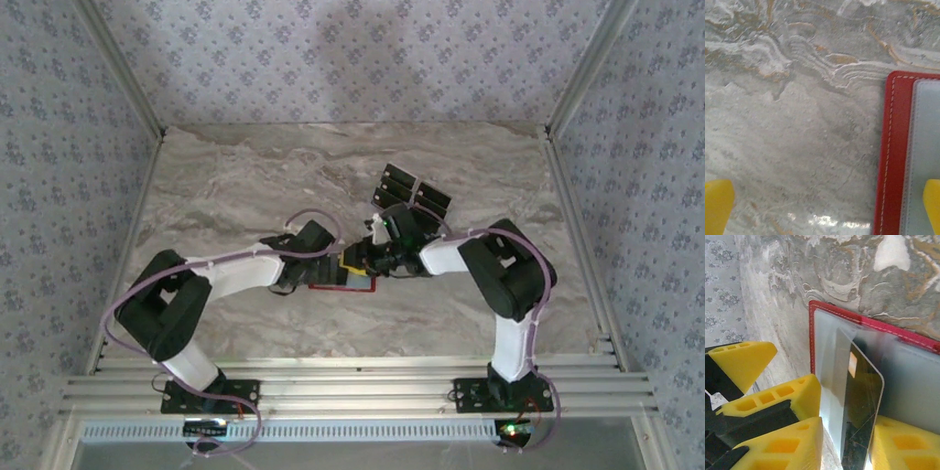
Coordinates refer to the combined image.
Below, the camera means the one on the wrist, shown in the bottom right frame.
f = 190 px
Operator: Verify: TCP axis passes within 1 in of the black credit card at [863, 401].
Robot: Yep
